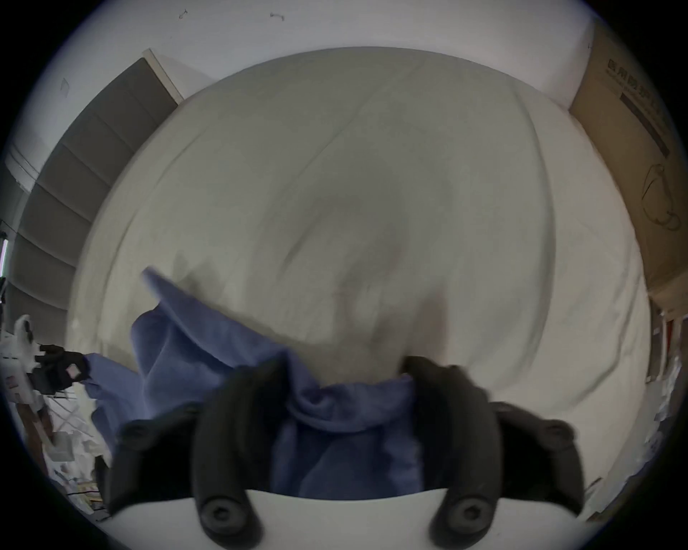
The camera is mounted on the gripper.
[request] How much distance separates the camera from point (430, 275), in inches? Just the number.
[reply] 4.5
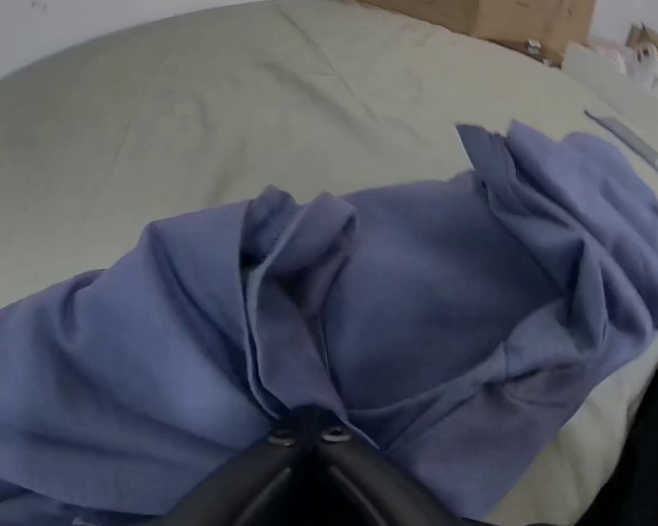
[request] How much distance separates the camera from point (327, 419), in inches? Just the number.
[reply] 3.8
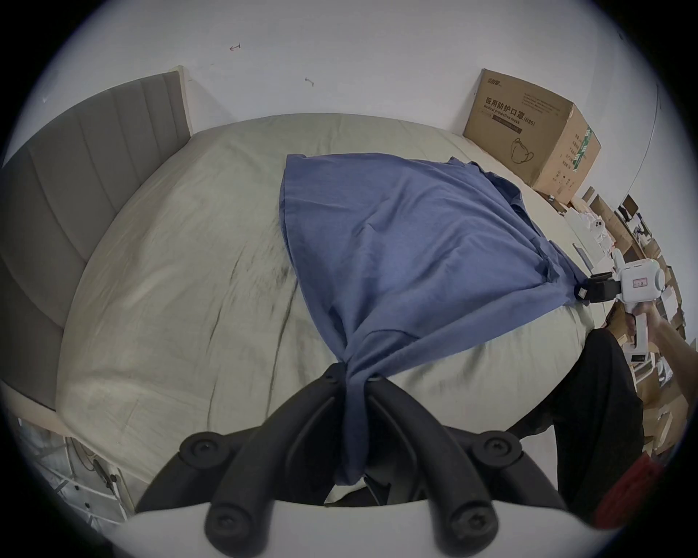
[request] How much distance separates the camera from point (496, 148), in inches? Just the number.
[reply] 29.7
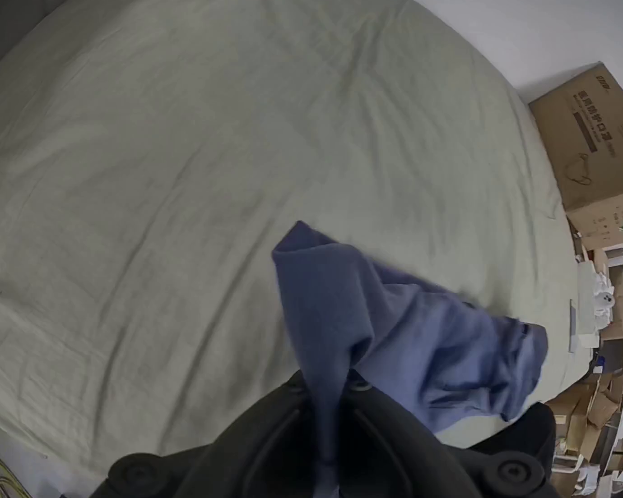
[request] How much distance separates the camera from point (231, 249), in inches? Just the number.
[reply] 7.0
